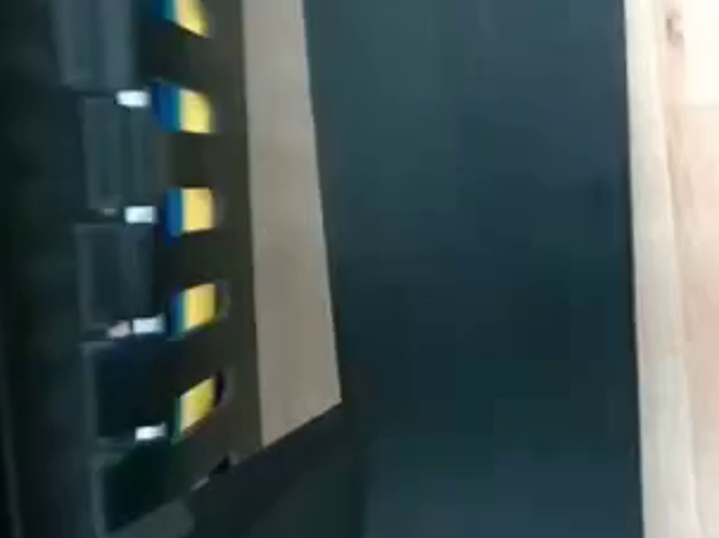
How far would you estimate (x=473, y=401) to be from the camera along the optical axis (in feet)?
0.468

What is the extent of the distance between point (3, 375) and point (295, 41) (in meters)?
0.078

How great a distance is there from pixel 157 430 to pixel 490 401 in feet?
0.189

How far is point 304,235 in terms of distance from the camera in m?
0.142

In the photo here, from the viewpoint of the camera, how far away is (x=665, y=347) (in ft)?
0.421

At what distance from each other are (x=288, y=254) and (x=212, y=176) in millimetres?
19

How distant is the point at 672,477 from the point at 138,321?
9.4 cm

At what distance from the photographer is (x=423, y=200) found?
0.465ft

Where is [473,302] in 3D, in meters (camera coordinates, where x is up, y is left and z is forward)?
(-0.006, -0.022, 0.141)

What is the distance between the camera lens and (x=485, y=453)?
14.2 cm

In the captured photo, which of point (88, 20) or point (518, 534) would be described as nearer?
point (88, 20)

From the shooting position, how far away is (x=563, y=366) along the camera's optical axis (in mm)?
136

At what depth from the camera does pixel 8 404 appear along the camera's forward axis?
148 mm

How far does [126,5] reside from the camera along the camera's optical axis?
118mm

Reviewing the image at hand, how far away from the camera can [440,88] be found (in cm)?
13.7

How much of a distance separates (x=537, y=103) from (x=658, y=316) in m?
0.043

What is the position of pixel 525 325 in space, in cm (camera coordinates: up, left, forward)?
(-1.0, -3.1, 13.8)

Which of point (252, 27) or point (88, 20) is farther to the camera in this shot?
point (252, 27)

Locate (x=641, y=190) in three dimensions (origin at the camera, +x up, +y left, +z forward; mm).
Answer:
(14, -49, 127)
